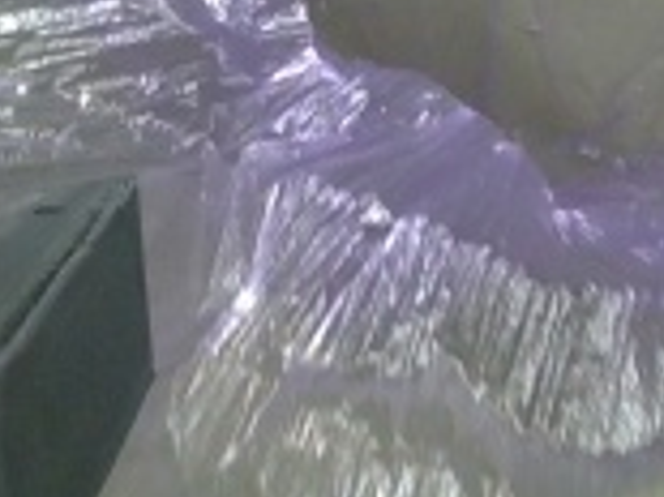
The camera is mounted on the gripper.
[INFO] the spot at [430, 494] depth from viewpoint (m): 0.113
[INFO] distance from camera to the spot at [2, 177] (m): 0.139
[INFO] the spot at [614, 19] compared to the spot at [96, 413], nearer: spot at [96, 413]
[INFO] the spot at [584, 2] camera distance (m): 0.242
[INFO] depth at the spot at [370, 10] (m): 0.280
[INFO] the spot at [494, 477] z-depth (m): 0.115
[INFO] Euclidean distance the spot at [370, 10] to the spot at [494, 477] (m): 0.193
